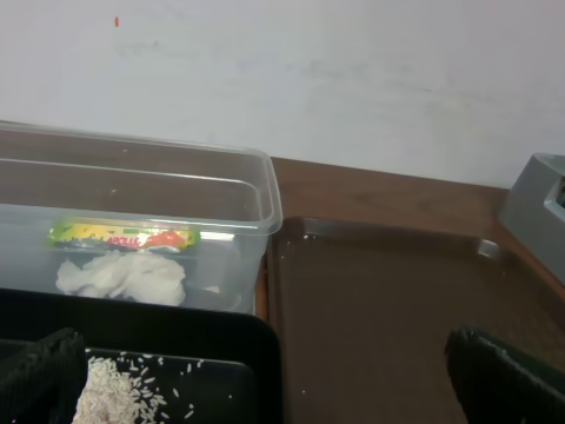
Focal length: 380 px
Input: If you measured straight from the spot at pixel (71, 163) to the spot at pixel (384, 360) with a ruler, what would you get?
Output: 32.2 cm
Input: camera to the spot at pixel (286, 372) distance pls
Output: 27.9 cm
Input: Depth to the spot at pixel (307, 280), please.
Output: 37.0 cm
